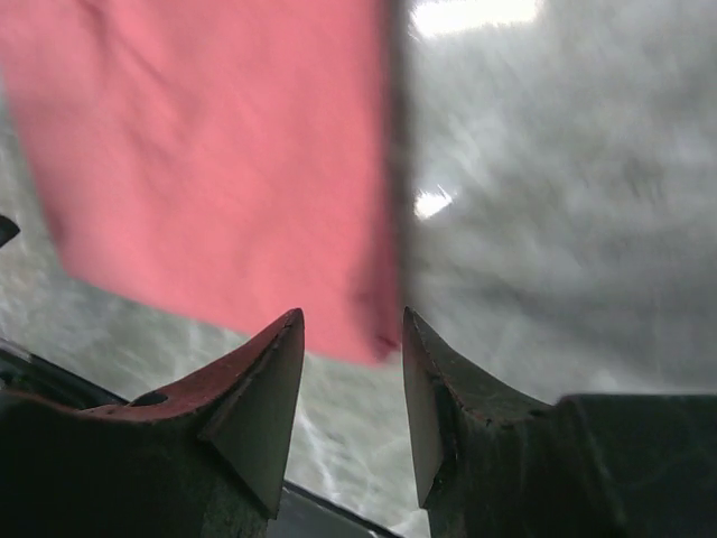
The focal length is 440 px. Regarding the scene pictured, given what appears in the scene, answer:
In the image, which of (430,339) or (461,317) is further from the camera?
(461,317)

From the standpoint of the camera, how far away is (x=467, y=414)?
64mm

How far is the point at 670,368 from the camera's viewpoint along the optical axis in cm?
13.7

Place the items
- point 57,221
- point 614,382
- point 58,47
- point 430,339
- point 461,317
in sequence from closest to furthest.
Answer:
point 430,339 → point 614,382 → point 461,317 → point 58,47 → point 57,221

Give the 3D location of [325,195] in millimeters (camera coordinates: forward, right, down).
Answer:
(164, -16, -26)

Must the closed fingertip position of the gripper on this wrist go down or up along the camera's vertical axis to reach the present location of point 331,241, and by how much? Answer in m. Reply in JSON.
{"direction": "up", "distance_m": 0.028}

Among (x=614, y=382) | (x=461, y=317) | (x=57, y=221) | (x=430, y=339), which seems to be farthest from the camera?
(x=57, y=221)

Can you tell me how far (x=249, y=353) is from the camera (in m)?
0.104

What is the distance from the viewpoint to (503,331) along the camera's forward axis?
0.533ft

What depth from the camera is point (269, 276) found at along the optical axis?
0.629 ft

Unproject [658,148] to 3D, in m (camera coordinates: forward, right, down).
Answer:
(0.118, 0.079, -0.032)

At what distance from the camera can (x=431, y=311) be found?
0.176 meters

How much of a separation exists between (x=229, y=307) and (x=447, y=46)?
0.147 m

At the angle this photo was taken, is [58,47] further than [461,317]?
Yes

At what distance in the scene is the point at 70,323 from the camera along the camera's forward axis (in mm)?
370

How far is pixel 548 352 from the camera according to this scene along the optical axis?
0.156m

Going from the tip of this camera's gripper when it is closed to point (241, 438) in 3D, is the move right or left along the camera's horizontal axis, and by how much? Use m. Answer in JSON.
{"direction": "left", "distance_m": 0.018}

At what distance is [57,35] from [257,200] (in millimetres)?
133

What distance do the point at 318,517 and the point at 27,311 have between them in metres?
0.343

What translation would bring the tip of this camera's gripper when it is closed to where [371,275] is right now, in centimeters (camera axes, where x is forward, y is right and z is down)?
(1.9, 0.7, -1.5)

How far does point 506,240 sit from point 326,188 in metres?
0.067

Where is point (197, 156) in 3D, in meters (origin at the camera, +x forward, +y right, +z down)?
(0.190, -0.073, -0.048)

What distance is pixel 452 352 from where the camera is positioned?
0.105 meters

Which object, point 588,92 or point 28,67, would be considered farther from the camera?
point 28,67

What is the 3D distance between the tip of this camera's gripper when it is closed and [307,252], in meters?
0.042

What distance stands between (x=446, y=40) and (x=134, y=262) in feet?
0.635
